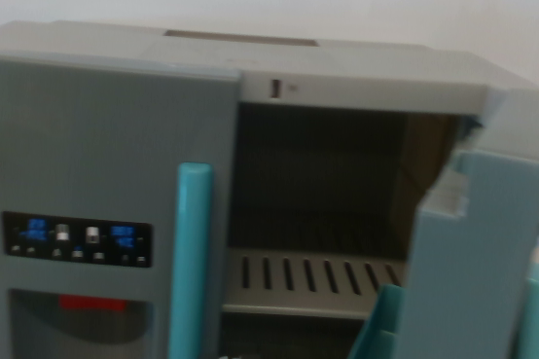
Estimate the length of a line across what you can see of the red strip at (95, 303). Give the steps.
Actual size ≈ 4.2 cm
Opposite edges: (58, 301), (125, 305)
Apparent size = sqrt((125 - 58)^2 + (305 - 301)^2) = 67 px
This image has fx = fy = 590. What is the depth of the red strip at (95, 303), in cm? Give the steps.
Distance from the camera = focal length * actual size / apparent size = 590 * 4.2 / 67 = 37.0 cm
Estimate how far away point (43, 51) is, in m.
0.332
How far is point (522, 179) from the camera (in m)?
0.221
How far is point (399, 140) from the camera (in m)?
0.539
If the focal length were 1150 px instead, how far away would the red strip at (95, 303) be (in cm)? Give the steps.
Distance from the camera = focal length * actual size / apparent size = 1150 * 4.2 / 67 = 72.1 cm
